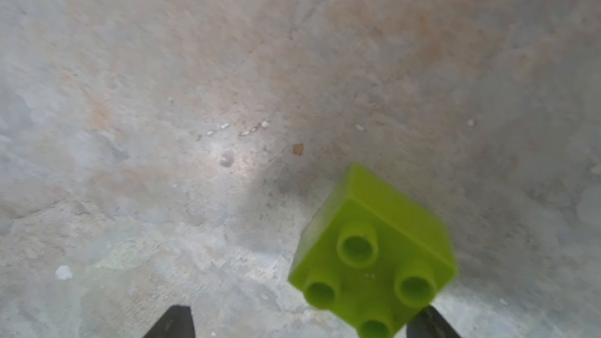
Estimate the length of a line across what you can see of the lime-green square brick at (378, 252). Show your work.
True span ≈ 3.5 cm
Edges: (334, 313), (415, 203)
Apparent span = √((415 - 334)² + (313 - 203)²) = 137 px
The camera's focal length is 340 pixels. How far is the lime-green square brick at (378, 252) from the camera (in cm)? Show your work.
Distance = focal length × true span / apparent span = 340 × 3.5 / 137 = 8.7 cm
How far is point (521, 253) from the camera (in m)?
0.096
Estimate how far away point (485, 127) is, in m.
0.087
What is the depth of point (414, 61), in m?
0.086
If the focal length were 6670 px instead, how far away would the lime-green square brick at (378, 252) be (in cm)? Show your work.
Distance = focal length × true span / apparent span = 6670 × 3.5 / 137 = 170.4 cm
